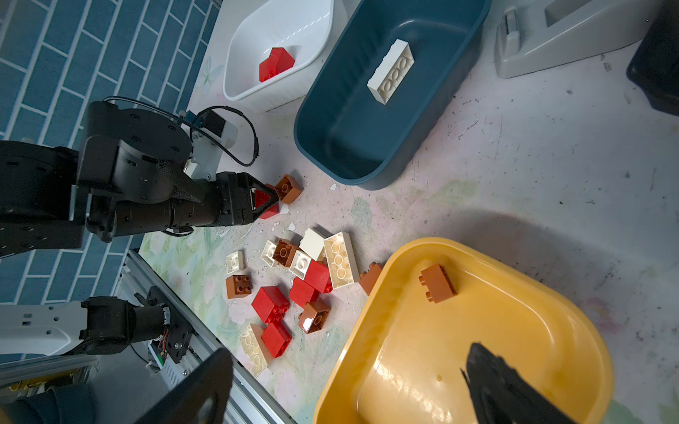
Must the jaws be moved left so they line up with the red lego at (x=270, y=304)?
Yes.
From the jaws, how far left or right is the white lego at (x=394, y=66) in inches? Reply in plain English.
From here, 2.7 inches to the right.
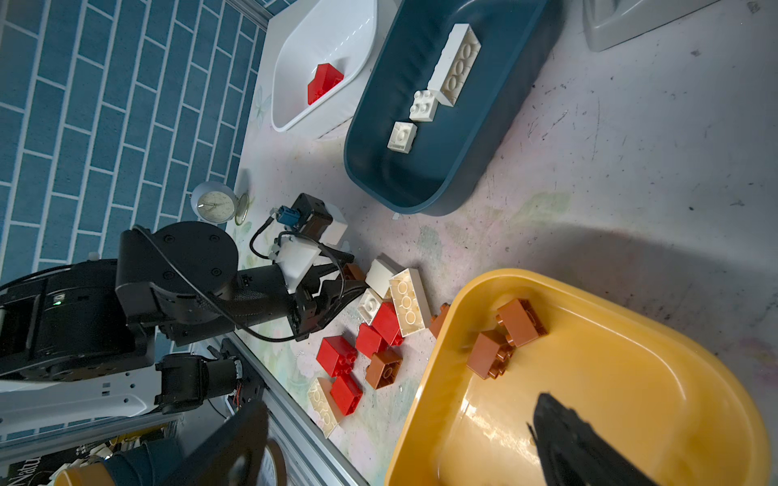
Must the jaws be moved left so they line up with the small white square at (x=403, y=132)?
No.
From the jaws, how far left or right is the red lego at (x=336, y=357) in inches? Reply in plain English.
From here, 2.8 inches to the left.
